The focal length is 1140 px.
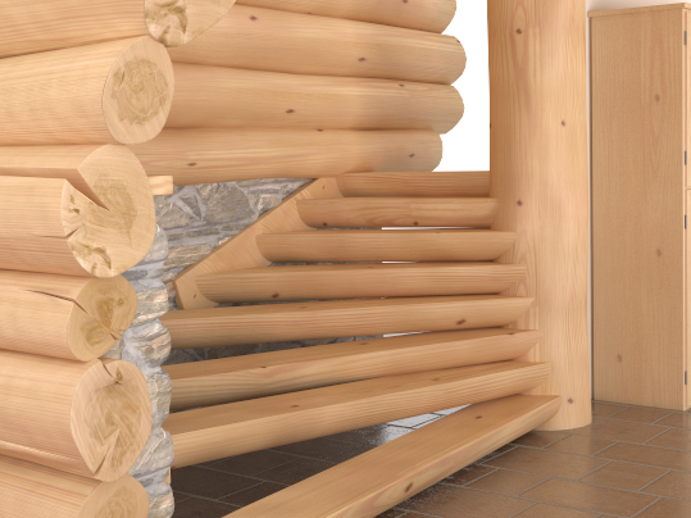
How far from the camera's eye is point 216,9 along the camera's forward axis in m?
3.89

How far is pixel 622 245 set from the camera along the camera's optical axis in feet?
23.0

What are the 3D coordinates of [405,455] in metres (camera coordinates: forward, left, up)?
(5.22, -0.27, -0.89)

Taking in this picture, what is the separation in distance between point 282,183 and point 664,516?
9.72ft

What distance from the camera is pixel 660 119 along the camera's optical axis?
268 inches

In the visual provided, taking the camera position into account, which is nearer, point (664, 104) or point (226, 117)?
point (226, 117)

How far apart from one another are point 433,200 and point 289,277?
3.30ft

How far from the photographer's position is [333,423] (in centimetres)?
519

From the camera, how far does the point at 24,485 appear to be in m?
4.08

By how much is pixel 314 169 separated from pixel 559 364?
183cm

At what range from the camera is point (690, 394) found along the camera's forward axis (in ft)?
22.7

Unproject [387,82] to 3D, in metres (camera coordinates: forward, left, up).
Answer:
(7.44, -0.28, 1.16)

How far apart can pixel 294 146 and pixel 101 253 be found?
9.59 ft

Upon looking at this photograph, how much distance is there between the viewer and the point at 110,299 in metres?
3.94

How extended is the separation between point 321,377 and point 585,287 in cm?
180

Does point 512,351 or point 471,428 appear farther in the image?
point 512,351

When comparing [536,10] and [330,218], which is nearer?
[536,10]

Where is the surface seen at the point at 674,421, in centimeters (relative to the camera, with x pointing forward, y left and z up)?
(664, -188, -93)

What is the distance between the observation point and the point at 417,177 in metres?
6.87

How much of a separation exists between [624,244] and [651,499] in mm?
2187

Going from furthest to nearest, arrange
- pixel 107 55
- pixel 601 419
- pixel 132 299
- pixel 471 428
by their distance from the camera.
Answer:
pixel 601 419
pixel 471 428
pixel 132 299
pixel 107 55

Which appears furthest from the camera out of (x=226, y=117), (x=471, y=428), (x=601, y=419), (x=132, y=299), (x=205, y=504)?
(x=601, y=419)

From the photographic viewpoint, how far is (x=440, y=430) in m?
5.68
